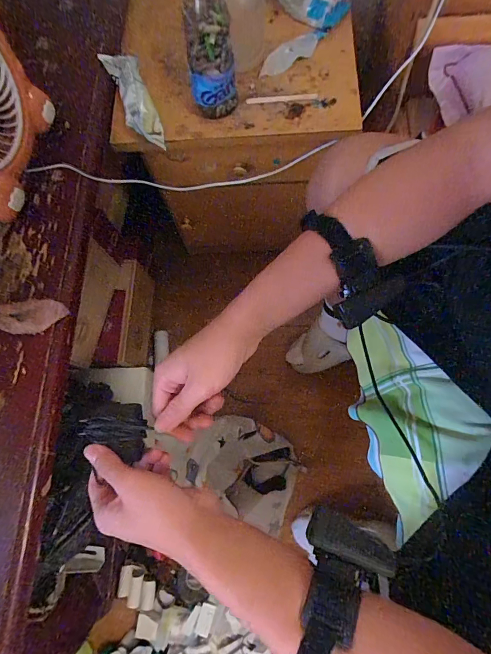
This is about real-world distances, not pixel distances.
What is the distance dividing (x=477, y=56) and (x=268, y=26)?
0.337 meters

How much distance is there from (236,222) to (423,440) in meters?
0.583

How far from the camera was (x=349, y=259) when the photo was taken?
0.328 m

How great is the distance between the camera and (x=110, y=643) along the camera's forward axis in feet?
2.646

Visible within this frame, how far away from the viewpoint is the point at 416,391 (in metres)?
0.513

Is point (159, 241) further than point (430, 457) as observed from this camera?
Yes

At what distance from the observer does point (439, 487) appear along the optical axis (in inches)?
17.79

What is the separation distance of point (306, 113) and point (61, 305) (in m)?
0.465

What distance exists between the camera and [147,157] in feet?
2.014

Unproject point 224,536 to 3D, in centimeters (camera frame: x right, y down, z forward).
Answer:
(-1.7, 17.0, 28.8)

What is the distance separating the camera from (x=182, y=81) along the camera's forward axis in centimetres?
59.6

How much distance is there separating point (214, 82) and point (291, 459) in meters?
0.769

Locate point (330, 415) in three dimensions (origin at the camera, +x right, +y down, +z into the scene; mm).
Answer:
(211, 218, 878)

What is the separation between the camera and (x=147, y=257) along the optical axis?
0.834m

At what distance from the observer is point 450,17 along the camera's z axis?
50.5 centimetres

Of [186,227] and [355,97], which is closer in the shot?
[355,97]

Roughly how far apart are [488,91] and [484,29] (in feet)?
0.295

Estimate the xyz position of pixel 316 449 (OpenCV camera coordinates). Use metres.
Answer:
(0.173, 0.299, 0.867)

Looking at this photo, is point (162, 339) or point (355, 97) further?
point (162, 339)

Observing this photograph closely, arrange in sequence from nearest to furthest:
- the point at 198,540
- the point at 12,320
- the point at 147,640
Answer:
1. the point at 198,540
2. the point at 12,320
3. the point at 147,640

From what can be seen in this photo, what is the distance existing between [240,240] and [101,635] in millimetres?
969

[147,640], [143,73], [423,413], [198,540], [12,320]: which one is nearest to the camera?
[198,540]

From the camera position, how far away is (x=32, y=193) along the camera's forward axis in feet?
1.677
